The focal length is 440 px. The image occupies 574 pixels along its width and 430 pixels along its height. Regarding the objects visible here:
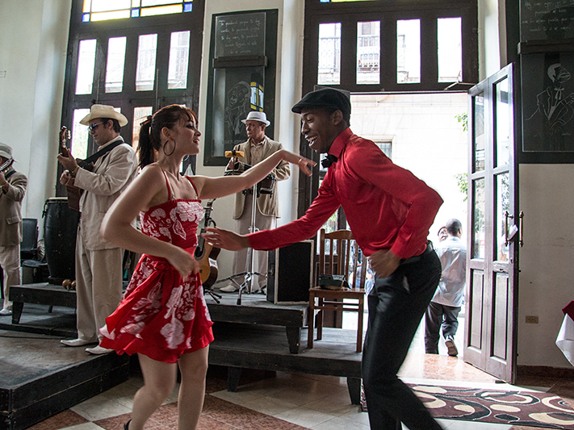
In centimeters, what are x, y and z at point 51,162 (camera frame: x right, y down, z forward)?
(-342, -76, 640)

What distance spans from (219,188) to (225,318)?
1.74m

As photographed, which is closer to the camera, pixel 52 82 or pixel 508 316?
pixel 508 316

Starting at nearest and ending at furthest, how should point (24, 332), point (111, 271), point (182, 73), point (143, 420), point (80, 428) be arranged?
point (143, 420) < point (80, 428) < point (111, 271) < point (24, 332) < point (182, 73)

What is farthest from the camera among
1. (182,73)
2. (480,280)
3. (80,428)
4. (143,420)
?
(182,73)

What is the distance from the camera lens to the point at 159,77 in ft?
20.1

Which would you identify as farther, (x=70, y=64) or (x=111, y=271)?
(x=70, y=64)

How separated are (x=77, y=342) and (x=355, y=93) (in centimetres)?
430

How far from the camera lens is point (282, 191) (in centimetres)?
533

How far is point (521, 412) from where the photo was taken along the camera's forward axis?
3260mm

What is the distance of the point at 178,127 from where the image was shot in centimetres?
199

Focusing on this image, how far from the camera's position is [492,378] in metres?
4.27

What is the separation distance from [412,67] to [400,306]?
15.4 feet

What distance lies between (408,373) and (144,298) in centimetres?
331

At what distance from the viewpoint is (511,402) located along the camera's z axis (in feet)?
11.5

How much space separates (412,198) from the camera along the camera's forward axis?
1.59m

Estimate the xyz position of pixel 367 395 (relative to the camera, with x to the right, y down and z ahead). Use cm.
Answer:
(31, 69, 170)

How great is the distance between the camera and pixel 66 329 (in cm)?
386

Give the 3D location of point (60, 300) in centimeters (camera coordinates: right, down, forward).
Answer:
(-206, 78, 401)

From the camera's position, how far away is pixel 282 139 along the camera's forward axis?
5.50 metres

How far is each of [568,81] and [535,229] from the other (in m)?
1.59

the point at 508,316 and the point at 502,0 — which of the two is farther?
the point at 502,0

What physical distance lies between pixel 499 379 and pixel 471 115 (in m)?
2.86
